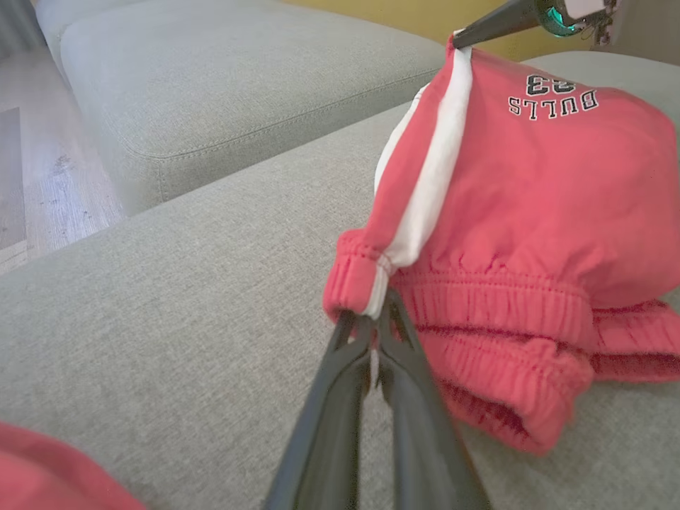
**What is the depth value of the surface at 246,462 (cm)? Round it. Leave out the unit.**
11

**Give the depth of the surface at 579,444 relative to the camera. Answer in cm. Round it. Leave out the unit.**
10

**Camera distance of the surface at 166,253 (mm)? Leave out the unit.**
204

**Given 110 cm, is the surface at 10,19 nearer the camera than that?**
Nope.

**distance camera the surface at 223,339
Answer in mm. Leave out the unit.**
151

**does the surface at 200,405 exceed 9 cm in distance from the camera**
Yep.

